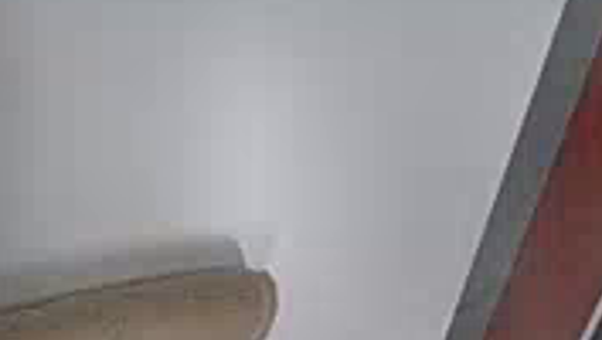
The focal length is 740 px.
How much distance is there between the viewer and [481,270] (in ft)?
7.896

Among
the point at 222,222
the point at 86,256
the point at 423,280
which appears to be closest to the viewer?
the point at 86,256

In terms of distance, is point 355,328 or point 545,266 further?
point 545,266

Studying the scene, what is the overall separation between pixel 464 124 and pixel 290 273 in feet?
0.498

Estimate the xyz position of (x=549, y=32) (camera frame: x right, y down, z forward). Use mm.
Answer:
(162, -89, 505)

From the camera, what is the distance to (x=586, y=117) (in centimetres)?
234.5

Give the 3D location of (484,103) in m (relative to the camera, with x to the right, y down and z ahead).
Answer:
(0.120, -0.042, 0.500)

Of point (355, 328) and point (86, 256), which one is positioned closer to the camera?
point (86, 256)

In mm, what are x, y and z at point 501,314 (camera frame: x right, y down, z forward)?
(716, 522, 2656)

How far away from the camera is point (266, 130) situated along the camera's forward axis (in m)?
0.392

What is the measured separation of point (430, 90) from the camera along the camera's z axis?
0.459 m

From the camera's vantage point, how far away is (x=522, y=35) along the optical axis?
0.488 m

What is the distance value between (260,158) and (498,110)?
0.641ft

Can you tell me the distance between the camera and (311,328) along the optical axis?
50.3cm

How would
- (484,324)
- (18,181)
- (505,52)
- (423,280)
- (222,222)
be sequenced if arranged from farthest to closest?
(484,324) > (423,280) > (505,52) > (222,222) > (18,181)

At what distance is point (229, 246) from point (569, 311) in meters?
2.861

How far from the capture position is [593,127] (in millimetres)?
2407

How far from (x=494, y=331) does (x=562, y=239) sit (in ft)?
1.333

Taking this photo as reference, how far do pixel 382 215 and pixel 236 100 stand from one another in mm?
162

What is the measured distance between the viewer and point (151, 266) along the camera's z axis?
0.387 metres

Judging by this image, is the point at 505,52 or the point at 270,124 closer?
the point at 270,124

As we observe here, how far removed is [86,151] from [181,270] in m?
0.102

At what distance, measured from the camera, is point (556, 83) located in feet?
7.035
